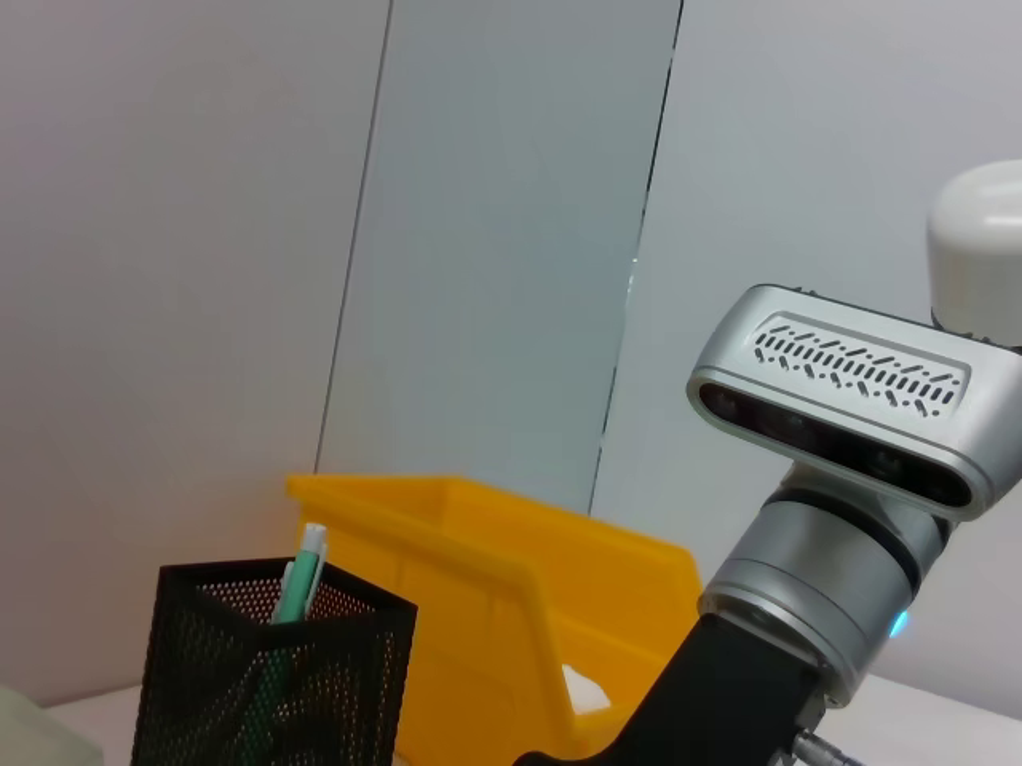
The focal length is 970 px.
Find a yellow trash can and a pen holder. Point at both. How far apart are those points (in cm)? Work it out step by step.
Yellow trash can: at (527, 589), depth ≈ 43.8 cm
Pen holder: at (243, 690), depth ≈ 33.4 cm
Difference in the image plane ≈ 10.1 cm
Depth difference = 43.8 − 33.4 = 10.4 cm
Straight-line distance = √(difference in the image plane² + depth difference²) = √(10.1² + 10.4²) = 14.5 cm
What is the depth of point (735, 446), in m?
0.909
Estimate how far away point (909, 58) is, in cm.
84.5
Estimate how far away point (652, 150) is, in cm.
94.6
